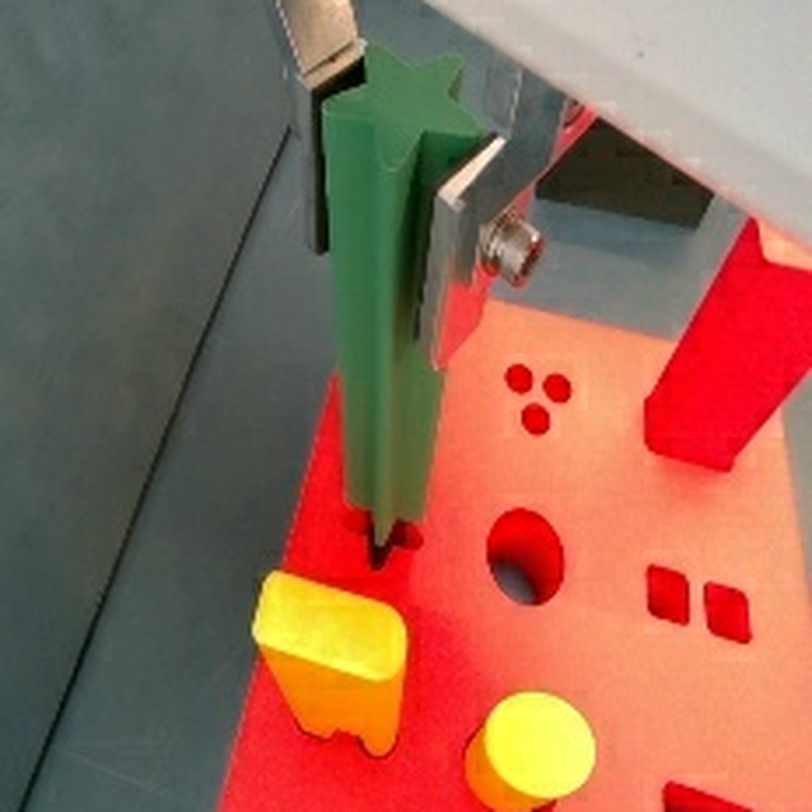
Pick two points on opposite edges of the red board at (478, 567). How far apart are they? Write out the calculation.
Actual size ~ 23.3 cm
Edges: (285, 567), (799, 567)
Size in the image = 799 - 285 = 514 px
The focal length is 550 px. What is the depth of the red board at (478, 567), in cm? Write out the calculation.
Depth = focal length * actual size / size in the image = 550 * 23.3 / 514 = 24.9 cm
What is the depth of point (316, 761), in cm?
21.8
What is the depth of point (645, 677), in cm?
22.7
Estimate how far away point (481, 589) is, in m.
0.25
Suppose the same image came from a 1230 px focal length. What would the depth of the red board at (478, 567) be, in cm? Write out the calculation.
Depth = focal length * actual size / size in the image = 1230 * 23.3 / 514 = 55.8 cm
